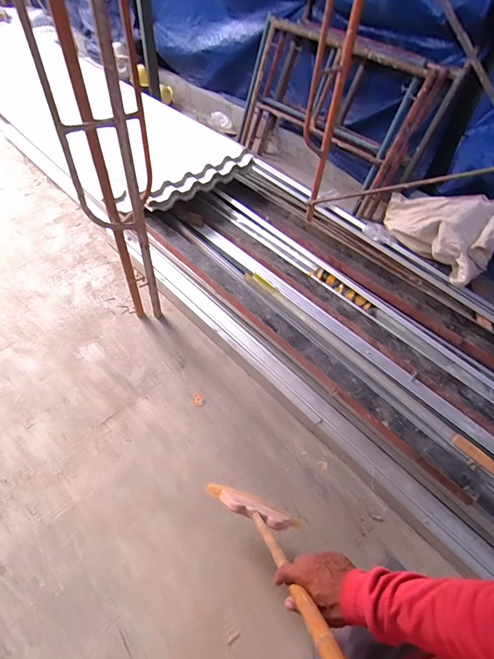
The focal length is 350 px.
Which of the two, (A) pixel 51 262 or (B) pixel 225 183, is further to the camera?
(B) pixel 225 183

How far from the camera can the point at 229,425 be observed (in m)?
1.459

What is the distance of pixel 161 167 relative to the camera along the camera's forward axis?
2.016 m

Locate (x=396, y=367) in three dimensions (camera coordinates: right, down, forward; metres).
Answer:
(0.637, 0.161, 1.485)

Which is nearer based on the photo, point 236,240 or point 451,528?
point 451,528

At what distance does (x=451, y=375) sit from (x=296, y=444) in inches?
27.59

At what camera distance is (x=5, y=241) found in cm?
203.6

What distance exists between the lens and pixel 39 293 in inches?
72.28

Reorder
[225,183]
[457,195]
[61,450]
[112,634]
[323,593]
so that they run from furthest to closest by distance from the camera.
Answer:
[225,183]
[457,195]
[61,450]
[112,634]
[323,593]

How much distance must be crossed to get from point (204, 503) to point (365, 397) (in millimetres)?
711

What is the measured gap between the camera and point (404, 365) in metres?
1.482

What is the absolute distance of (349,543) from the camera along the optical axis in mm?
1221

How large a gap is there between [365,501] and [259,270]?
1.185 m

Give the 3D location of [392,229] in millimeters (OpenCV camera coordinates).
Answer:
(862, -590, 2071)

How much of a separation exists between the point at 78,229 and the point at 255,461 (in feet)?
5.698

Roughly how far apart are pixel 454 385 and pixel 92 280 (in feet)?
5.952

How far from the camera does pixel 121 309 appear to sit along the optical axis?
1786 mm

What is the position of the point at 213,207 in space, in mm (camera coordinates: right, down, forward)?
(-203, -733, 2099)

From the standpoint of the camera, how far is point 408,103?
2.038 metres

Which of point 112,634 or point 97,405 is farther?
point 97,405

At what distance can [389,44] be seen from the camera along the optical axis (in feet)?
7.061

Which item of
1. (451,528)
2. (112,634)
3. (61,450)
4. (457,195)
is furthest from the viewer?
(457,195)

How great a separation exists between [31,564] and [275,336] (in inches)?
45.57
